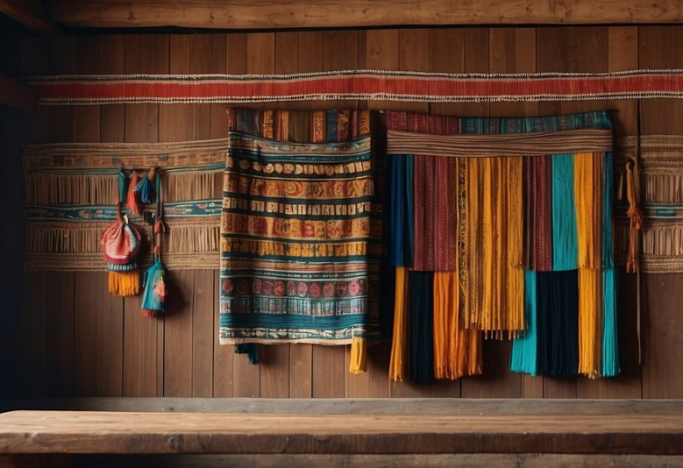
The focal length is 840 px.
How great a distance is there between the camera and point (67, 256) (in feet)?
14.4

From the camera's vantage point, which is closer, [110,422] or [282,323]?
[110,422]

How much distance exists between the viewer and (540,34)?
13.8 ft

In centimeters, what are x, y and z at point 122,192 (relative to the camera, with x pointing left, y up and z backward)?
(111, 21, -434)

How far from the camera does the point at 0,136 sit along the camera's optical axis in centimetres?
447

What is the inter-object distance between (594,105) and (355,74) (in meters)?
1.20

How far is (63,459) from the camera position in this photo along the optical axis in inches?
133

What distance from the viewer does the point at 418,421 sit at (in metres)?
3.08

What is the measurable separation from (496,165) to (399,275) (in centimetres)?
73

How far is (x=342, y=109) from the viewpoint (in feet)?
14.0

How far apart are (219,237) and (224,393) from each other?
31.0 inches

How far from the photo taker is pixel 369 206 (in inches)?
162

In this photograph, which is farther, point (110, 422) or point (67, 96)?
point (67, 96)

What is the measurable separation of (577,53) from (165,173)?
217cm

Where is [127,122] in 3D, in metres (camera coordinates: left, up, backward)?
(1.10, 0.57, -4.40)

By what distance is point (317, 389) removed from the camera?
4204 mm

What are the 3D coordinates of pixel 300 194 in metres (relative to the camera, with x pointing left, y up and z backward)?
(0.20, 0.20, -4.23)

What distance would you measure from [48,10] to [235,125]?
43.7 inches

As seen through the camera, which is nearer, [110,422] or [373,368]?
[110,422]

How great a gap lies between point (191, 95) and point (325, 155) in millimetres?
765

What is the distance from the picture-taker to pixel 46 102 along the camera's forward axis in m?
4.46
